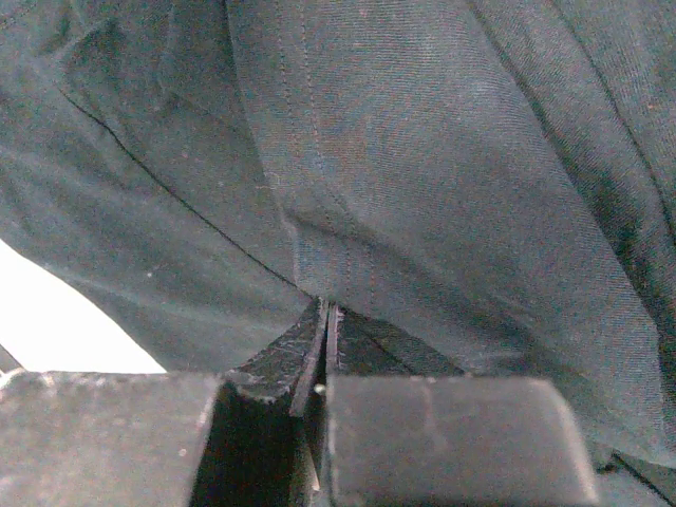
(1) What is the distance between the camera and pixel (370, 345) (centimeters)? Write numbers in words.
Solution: Ten centimetres
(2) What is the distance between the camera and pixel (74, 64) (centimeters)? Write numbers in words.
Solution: Fifteen centimetres
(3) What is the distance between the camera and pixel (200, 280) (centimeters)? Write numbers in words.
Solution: Sixteen centimetres
